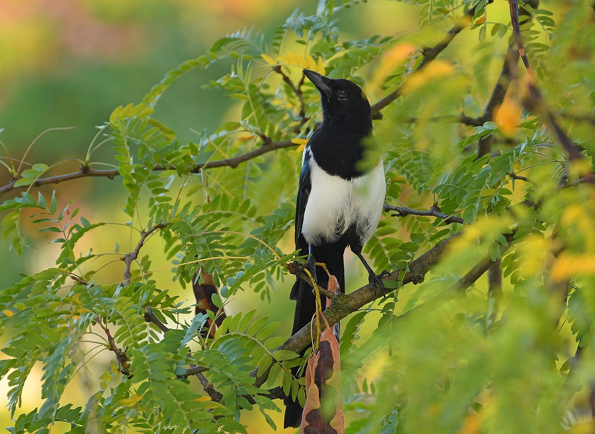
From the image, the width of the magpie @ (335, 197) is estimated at 0.09 metres.
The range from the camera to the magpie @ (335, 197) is 0.93 metres.
